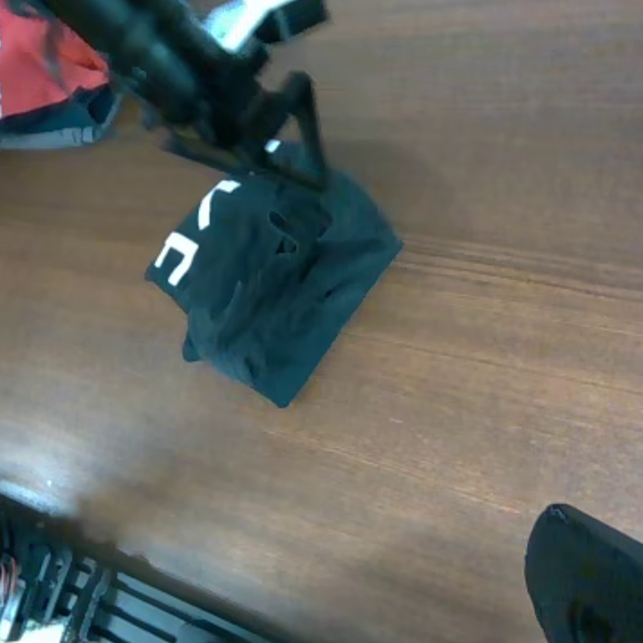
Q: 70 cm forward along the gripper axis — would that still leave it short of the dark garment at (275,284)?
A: no
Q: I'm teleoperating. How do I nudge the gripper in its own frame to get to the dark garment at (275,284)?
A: Move the gripper 1.3 cm to the right, 11.4 cm down and 40.4 cm forward.
